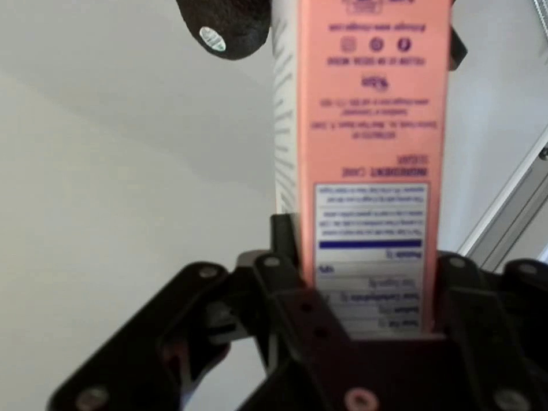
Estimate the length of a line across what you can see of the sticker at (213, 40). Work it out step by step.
Real size ≈ 2.4 cm
Opposite edges: (201, 28), (223, 50)
Apparent size = √((223 - 201)² + (50 - 28)²) = 31 px
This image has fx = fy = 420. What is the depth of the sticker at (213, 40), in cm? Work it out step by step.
Distance = focal length × real size / apparent size = 420 × 2.4 / 31 = 32.5 cm
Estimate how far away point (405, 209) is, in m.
0.117
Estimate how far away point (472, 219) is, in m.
1.393
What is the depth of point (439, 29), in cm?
10.7
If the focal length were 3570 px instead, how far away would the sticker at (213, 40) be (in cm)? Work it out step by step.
Distance = focal length × real size / apparent size = 3570 × 2.4 / 31 = 276.4 cm
